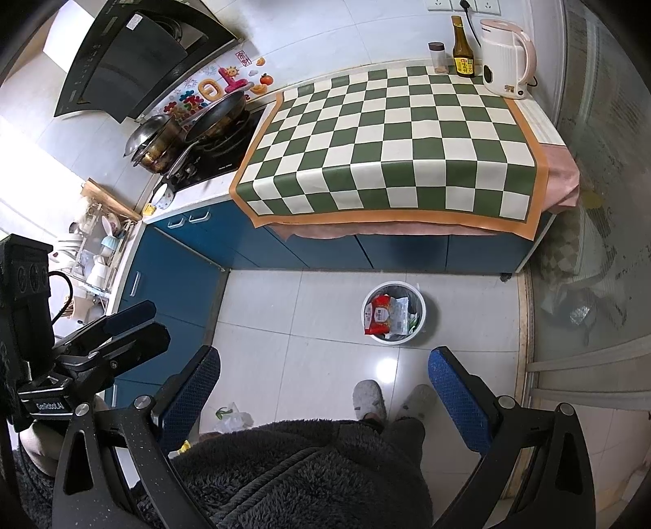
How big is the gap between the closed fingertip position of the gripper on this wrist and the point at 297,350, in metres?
1.23

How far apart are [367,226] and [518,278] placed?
0.86 m

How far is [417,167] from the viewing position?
502 mm

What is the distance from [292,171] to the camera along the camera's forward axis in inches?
24.87

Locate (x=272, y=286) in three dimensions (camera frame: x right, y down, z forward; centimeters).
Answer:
(-31.7, 7.0, 150.4)

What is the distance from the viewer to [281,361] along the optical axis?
1301 mm

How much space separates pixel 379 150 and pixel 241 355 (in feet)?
4.38

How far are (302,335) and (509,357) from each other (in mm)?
1056

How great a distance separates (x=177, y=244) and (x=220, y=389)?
0.92m

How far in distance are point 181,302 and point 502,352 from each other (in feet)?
5.59

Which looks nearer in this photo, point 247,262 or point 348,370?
point 348,370

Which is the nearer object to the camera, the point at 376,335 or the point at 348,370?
the point at 376,335

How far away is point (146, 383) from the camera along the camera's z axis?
1033mm

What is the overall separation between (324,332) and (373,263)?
435 mm

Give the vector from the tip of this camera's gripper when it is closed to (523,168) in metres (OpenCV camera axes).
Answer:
(0.438, -0.272, 0.260)

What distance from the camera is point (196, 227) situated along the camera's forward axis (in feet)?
3.37

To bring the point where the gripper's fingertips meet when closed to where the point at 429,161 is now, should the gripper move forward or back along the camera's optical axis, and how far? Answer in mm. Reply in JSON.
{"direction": "forward", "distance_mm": 353}

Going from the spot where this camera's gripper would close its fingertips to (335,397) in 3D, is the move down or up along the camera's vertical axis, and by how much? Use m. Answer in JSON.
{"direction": "down", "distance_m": 0.556}

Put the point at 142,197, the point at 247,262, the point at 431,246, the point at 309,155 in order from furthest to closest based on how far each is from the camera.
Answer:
1. the point at 247,262
2. the point at 142,197
3. the point at 431,246
4. the point at 309,155

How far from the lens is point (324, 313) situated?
51.55 inches

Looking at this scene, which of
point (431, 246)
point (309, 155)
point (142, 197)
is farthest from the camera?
point (142, 197)

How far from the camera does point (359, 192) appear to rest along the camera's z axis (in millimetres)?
619

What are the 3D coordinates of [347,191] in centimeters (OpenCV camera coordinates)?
(5.8, -21.6, 62.8)

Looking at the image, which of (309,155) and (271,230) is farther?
(271,230)

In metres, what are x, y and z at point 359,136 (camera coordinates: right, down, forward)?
(0.093, -0.366, 0.589)

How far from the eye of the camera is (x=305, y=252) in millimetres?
1126

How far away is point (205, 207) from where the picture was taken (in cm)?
83.1
